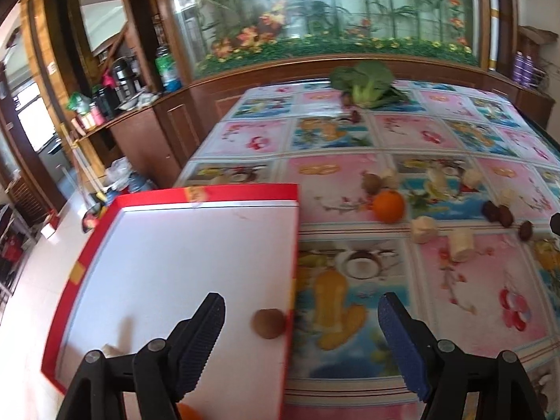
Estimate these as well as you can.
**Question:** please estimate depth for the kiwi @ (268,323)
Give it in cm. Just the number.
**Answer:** 16.3

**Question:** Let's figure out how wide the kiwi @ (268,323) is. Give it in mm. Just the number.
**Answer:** 26

